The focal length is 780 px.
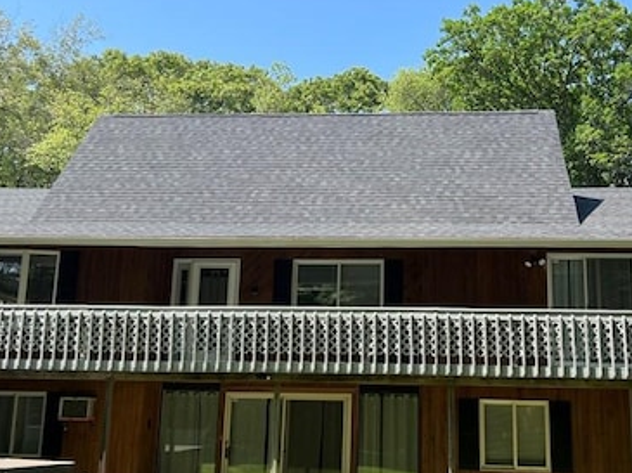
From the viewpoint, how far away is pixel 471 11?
32515 mm

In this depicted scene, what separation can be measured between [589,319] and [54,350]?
9.55 metres

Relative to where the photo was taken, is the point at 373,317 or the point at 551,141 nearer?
the point at 373,317

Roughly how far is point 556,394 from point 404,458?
3178 mm

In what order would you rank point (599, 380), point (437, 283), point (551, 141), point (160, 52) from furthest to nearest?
point (160, 52) > point (551, 141) > point (437, 283) > point (599, 380)

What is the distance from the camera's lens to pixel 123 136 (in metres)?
20.0

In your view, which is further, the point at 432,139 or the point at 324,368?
the point at 432,139

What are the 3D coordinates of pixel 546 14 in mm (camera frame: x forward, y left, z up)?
(30844, -9223, 8869)

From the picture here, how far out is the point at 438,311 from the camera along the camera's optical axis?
44.8 ft

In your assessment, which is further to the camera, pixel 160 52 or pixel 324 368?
pixel 160 52

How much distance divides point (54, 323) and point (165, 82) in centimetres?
2860

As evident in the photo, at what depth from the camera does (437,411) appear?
15.0m

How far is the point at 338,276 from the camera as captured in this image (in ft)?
51.8

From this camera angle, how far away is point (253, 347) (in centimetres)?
1396

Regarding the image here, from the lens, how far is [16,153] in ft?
107

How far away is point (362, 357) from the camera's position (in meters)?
13.6

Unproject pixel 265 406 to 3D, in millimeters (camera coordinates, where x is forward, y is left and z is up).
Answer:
(15817, 1006, -3432)

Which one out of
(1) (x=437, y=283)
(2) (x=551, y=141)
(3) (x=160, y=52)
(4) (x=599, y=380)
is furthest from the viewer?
(3) (x=160, y=52)

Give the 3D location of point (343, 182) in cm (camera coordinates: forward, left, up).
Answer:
(1733, -62, 119)

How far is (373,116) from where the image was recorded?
20.0 m

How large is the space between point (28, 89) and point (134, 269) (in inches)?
888

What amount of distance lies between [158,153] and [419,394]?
8691mm

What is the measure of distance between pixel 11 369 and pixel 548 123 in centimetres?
1303
